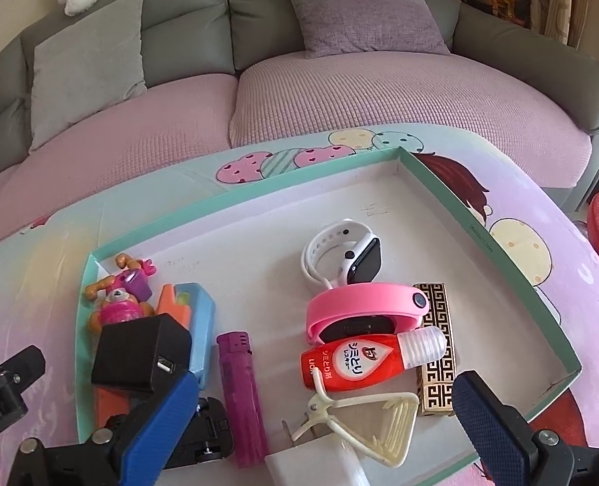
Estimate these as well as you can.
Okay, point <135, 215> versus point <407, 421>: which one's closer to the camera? Point <407, 421>
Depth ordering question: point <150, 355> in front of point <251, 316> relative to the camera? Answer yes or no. Yes
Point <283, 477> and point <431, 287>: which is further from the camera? Point <431, 287>
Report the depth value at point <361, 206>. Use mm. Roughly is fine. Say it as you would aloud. Two hundred forty-eight millimetres
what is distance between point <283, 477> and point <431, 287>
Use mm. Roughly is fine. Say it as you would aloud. One hundred thirty-five millimetres
